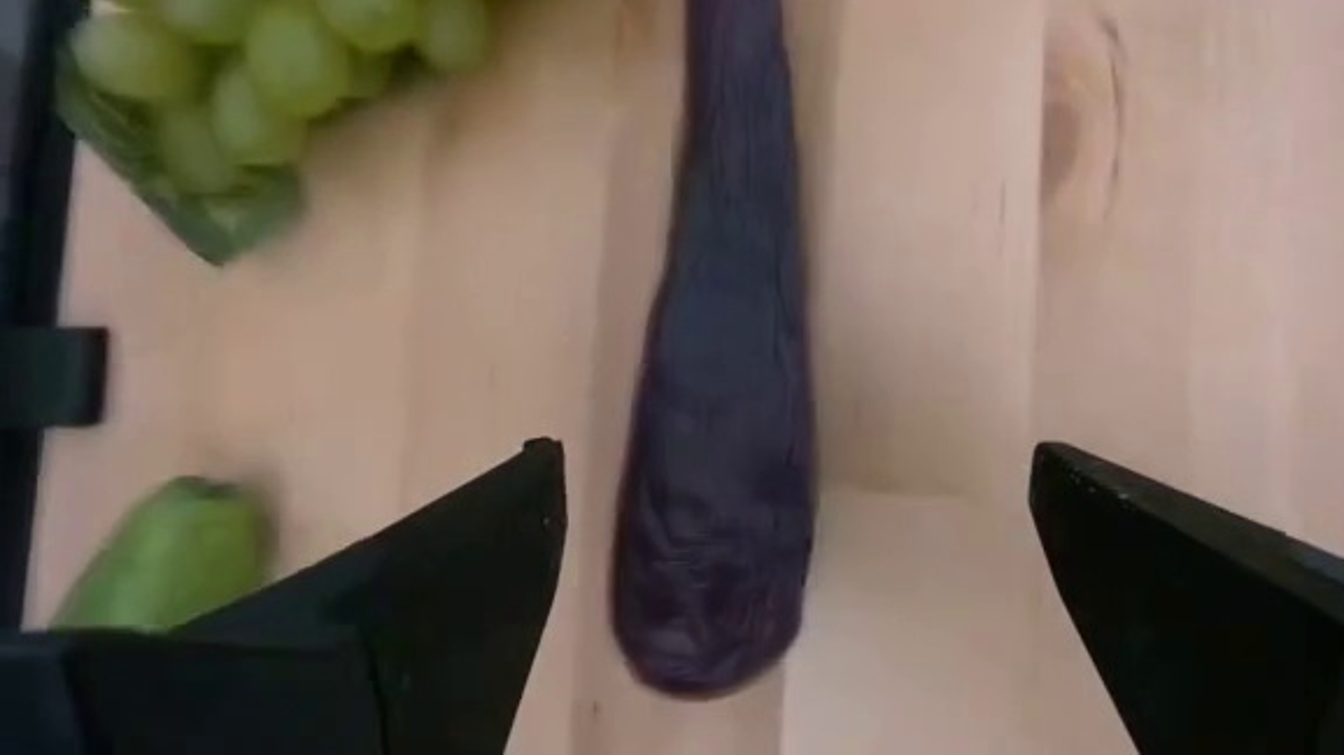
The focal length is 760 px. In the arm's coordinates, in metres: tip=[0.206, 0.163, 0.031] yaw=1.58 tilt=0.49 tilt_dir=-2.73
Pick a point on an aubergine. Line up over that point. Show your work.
Aubergine: at (725, 383)
Spot straight below the gripper: (825, 460)
Error right in the picture: about -0.016 m
Error up in the picture: about 0.013 m
Picture right, in the arm's axes = (cos(yaw), sin(yaw)) = (cos(1.58), sin(1.58)) = (-0.009, 1.000)
Picture up, in the arm's axes = (-sin(yaw), cos(yaw)) = (-1.000, -0.009)
Move = error right * picture right + error up * picture up = -0.016 * (-0.009, 1.000) + 0.013 * (-1.000, -0.009) = (-0.013, -0.016) m
New position = tip + move = (0.206, 0.163) + (-0.013, -0.016) = (0.193, 0.147) m
Distance to move = sqrt((-0.013)^2 + (-0.016)^2) = 0.021 m
Lined up before moving (within 0.02 m)? 0.021 >= 0.02, so no
